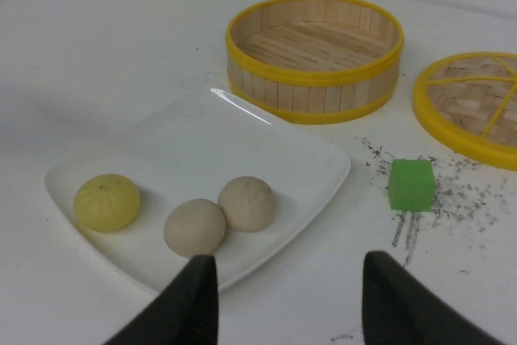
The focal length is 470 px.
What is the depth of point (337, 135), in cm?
53.8
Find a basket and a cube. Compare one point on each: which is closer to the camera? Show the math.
Basket: pixel (315, 43), depth ~ 64.6 cm
Cube: pixel (411, 177), depth ~ 42.9 cm
Depths: 42.9 < 64.6
Closer to the camera: cube
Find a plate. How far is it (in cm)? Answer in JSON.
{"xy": [209, 140], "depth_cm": 52.7}
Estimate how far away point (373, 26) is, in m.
0.65
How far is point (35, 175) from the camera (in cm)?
49.5
